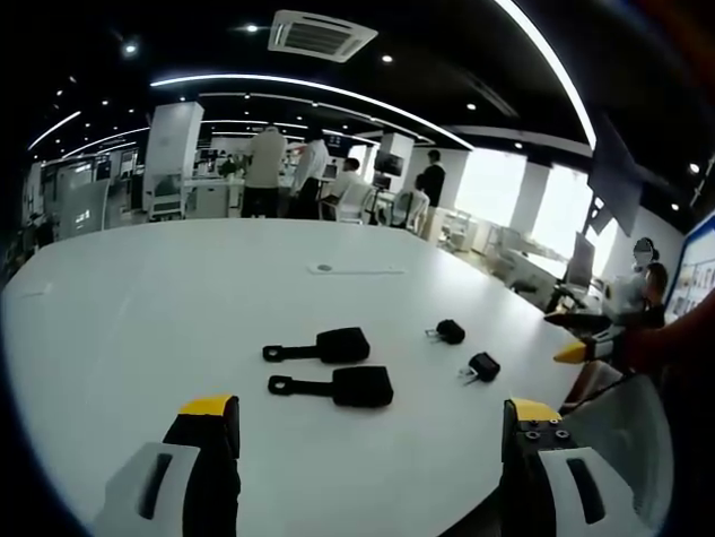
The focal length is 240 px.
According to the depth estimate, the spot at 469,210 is 15.6 ft from the camera.
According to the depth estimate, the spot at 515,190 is 12.5 ft from the camera.
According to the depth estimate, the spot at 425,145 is 18.0 ft from the camera.
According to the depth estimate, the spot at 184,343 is 0.9 ft from the camera.
